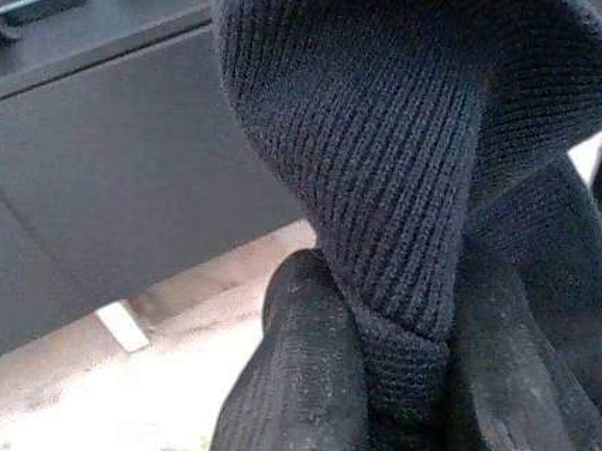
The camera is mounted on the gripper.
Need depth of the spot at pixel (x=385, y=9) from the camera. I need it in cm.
That's 6.6 centimetres.
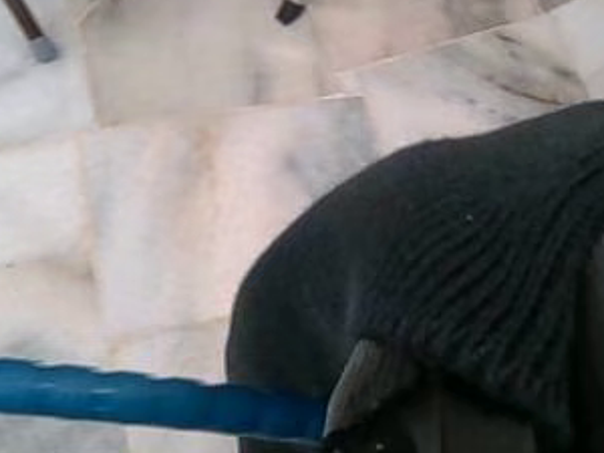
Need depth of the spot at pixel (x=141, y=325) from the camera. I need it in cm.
That's 89.3 centimetres.
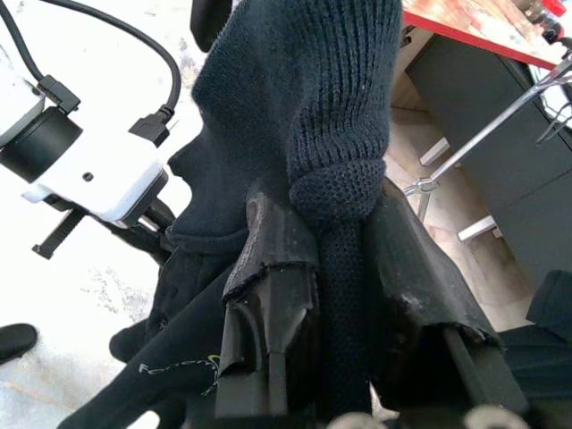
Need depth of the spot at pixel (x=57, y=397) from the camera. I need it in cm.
That's 72.6 centimetres.
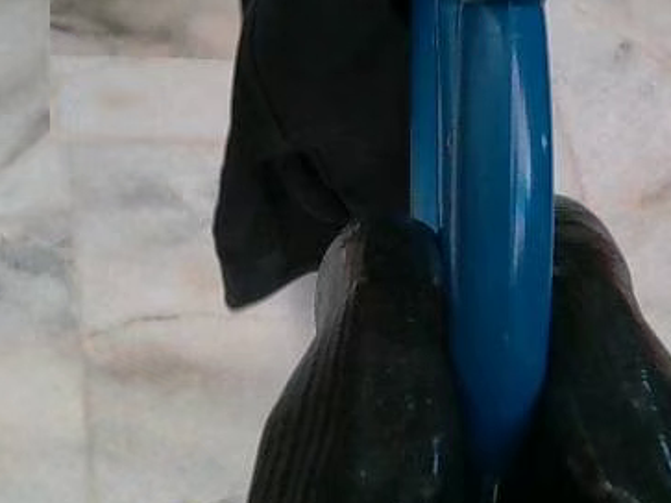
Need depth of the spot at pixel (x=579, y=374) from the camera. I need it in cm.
That's 6.1 centimetres.
